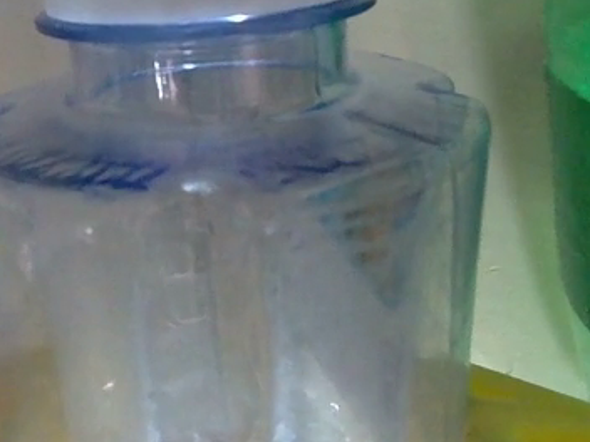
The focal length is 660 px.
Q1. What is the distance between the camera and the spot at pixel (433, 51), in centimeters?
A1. About 9.6cm.

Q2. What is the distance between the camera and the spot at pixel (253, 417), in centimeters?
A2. About 6.2cm.

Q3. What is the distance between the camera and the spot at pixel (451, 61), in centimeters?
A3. About 9.7cm.

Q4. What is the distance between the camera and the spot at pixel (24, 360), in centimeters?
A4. About 6.4cm.

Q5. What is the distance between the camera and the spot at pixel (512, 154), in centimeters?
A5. About 10.6cm.

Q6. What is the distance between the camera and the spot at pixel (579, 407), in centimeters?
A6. About 8.0cm.

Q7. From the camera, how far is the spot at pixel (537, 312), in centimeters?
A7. About 12.0cm.

